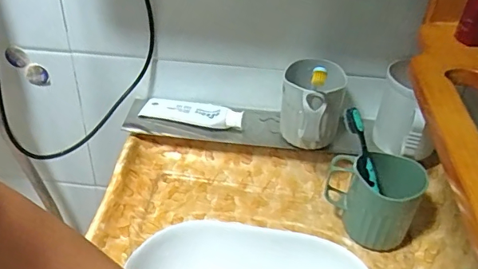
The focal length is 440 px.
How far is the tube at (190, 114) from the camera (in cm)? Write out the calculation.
Edges: (143, 105), (242, 121)
Actual size ≈ 15.9 cm
Size in the image = √((242 - 143)² + (121 - 105)²) = 100 px
Distance from the camera = focal length · actual size / size in the image = 440 · 15.9 / 100 = 70.0 cm
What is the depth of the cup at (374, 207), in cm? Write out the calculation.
Edges: (324, 188), (427, 188)
Actual size ≈ 13.4 cm
Size in the image = 427 - 324 = 103 px
Distance from the camera = focal length · actual size / size in the image = 440 · 13.4 / 103 = 57.2 cm
